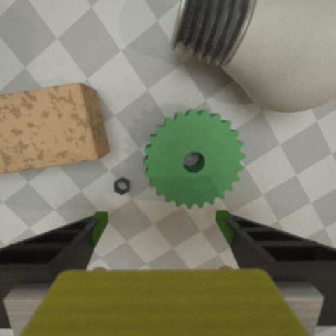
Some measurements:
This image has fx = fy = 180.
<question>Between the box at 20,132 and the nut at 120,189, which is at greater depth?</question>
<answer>The nut</answer>
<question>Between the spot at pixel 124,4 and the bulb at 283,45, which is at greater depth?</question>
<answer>The spot at pixel 124,4</answer>
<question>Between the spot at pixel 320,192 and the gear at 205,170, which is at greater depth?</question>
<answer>The spot at pixel 320,192</answer>
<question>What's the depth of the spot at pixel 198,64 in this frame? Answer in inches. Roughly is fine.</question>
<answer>4 inches</answer>
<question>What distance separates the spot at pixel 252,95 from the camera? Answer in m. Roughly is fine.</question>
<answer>0.09 metres</answer>
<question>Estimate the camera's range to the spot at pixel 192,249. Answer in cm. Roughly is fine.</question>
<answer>13 centimetres</answer>
